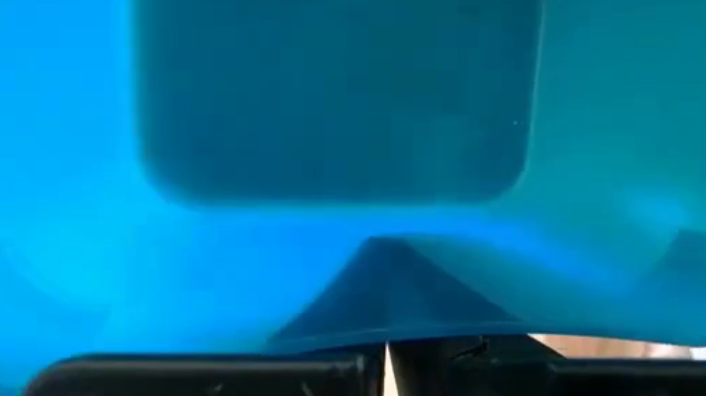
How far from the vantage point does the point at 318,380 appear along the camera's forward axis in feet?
0.11

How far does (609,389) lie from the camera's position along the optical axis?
0.118ft

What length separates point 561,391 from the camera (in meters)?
0.04

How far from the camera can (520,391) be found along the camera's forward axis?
0.04m

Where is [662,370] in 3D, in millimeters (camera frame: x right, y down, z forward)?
(25, 14, 36)

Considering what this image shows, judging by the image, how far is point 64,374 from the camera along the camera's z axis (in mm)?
34

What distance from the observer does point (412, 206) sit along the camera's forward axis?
158 millimetres

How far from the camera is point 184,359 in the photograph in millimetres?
35

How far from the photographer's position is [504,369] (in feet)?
0.16

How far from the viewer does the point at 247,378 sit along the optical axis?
0.113ft
